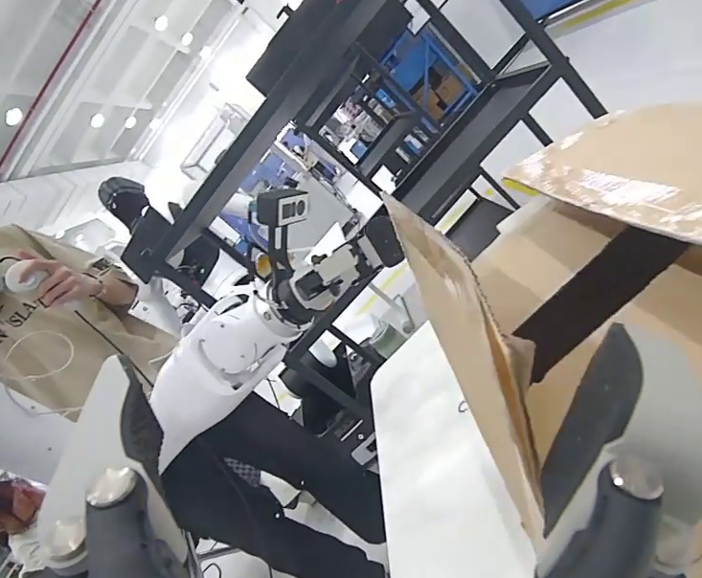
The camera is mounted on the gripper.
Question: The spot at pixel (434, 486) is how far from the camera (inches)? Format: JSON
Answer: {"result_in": 19.9}

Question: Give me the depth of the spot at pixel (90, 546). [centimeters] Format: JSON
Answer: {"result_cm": 7.0}

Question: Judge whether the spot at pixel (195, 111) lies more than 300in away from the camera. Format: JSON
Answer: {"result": false}

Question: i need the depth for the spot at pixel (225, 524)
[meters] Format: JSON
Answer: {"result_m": 0.995}

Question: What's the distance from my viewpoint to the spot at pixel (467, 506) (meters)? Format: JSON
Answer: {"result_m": 0.447}

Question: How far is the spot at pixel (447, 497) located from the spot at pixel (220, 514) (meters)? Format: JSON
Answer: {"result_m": 0.690}

